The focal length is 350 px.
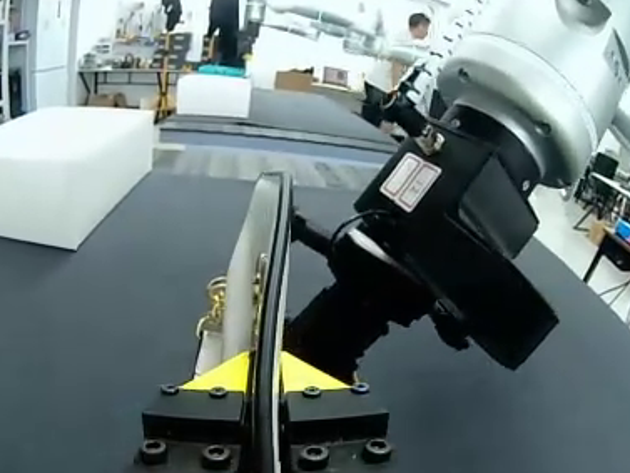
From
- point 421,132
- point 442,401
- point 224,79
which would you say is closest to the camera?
point 421,132

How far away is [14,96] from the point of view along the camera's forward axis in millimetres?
2958

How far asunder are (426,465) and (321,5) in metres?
1.619

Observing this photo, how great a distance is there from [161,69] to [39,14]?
207.8 cm

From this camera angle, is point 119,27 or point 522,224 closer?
point 522,224

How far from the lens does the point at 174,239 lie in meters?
0.531

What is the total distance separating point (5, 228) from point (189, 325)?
365mm

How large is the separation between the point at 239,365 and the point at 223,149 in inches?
42.71

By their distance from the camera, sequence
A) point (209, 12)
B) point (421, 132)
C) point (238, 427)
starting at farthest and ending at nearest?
point (209, 12) > point (421, 132) > point (238, 427)

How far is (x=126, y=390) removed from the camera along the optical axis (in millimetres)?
280

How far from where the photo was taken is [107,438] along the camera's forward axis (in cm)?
22.9

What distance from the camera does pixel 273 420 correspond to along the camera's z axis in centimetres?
8.5

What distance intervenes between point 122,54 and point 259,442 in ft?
19.395

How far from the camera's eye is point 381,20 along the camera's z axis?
4.738 ft

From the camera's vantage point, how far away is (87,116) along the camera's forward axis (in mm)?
615

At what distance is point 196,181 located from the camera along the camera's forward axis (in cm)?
76.1

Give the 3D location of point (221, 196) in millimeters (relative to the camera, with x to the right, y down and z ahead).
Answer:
(-193, -84, 714)

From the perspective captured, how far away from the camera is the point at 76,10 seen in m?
3.483

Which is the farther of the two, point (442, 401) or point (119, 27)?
point (119, 27)

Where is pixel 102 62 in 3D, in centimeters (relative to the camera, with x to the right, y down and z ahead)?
(-320.0, -273.0, 427.8)

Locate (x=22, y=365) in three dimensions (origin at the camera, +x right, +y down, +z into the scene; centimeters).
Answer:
(-29.5, 13.8, 25.4)

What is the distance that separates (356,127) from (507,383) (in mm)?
1532
